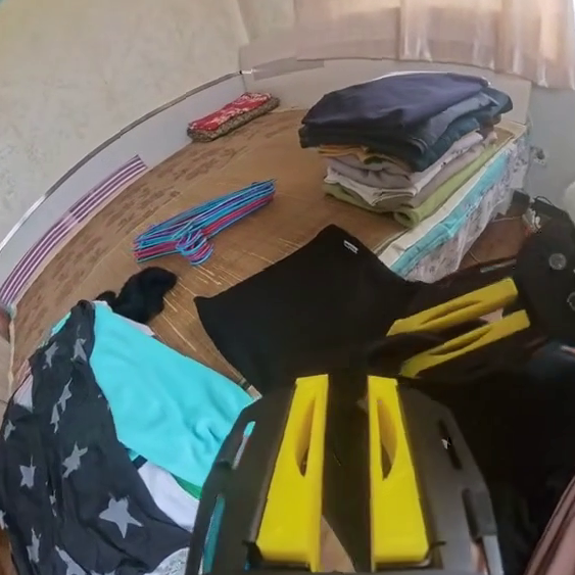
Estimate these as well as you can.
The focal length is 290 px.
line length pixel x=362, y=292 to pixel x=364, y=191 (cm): 32
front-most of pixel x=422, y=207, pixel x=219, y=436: pixel x=219, y=436
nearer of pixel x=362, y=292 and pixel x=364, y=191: pixel x=362, y=292
